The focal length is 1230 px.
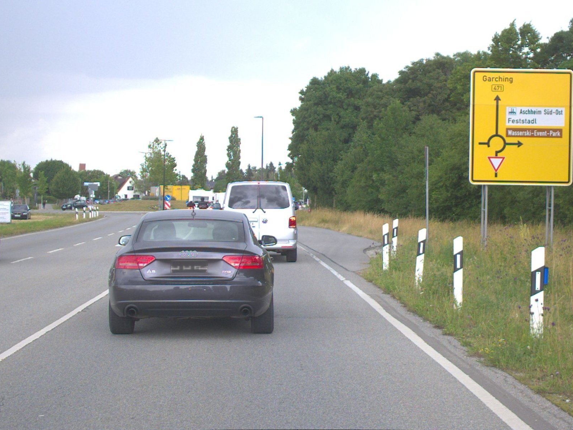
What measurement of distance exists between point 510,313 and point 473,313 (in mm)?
467

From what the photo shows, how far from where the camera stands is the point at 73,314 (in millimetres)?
16327

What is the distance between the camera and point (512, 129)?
31087 mm

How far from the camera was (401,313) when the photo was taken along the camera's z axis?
16745 mm

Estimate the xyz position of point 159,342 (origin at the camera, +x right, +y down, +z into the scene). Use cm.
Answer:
(-134, 134, 1306)

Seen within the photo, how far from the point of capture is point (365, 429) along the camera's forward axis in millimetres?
8056

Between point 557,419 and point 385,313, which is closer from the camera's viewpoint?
point 557,419

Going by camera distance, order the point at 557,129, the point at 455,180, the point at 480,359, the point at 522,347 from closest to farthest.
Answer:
the point at 522,347
the point at 480,359
the point at 557,129
the point at 455,180

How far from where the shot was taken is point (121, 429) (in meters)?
8.04

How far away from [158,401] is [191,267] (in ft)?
12.4

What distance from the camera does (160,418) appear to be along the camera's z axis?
852 centimetres

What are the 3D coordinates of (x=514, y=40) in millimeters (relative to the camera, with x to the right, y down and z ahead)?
(14467, -10952, 77536)

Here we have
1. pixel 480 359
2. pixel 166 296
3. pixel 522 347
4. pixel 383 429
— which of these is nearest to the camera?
pixel 383 429

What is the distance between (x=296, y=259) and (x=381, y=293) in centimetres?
1060

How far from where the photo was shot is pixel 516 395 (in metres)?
9.48

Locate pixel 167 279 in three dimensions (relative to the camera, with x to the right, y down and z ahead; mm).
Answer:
(-1233, 665, 12721)

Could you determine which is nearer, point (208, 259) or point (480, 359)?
point (480, 359)

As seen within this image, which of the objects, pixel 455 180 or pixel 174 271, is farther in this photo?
pixel 455 180

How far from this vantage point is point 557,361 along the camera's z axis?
11302 mm

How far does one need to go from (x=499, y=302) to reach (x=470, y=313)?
7.48 feet

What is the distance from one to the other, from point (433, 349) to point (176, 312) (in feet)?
8.73

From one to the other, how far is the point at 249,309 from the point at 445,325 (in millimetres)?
2909

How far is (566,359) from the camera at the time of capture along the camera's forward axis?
11.4m
